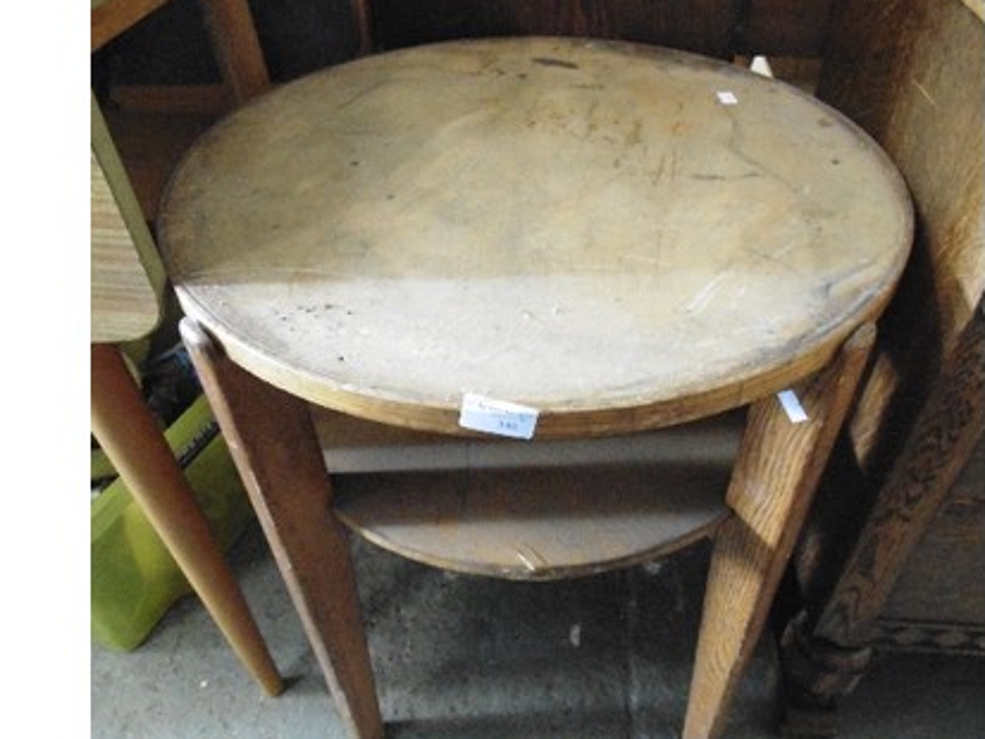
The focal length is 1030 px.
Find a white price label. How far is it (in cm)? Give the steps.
Pixel: (497, 415)
Endpoints: (461, 408), (535, 423)
Size in pixels = sqrt((535 - 461)^2 + (423 - 408)^2) = 76 px
True size: about 5.0 cm
Depth = focal length * true size / size in pixels = 1030 * 5.0 / 76 = 67.8 cm
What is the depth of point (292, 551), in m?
0.903
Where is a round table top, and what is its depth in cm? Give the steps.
Pixel: (533, 232)
Endpoints: (160, 232), (905, 232)
Size in pixels = 905 - 160 = 745 px
True size: about 59.1 cm
Depth = focal length * true size / size in pixels = 1030 * 59.1 / 745 = 81.7 cm
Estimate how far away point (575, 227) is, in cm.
82.9
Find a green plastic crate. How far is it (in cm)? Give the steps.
Pixel: (139, 544)
Endpoints: (96, 642), (218, 430)
Size in pixels = sqrt((218 - 96)^2 + (642 - 430)^2) = 245 px
True size: about 29.9 cm
Depth = focal length * true size / size in pixels = 1030 * 29.9 / 245 = 125.7 cm
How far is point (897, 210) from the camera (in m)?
0.845
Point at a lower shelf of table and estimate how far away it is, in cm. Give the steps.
Pixel: (533, 494)
Endpoints: (337, 494), (723, 494)
Size in pixels = 723 - 337 = 386 px
True size: about 35.4 cm
Depth = focal length * true size / size in pixels = 1030 * 35.4 / 386 = 94.5 cm
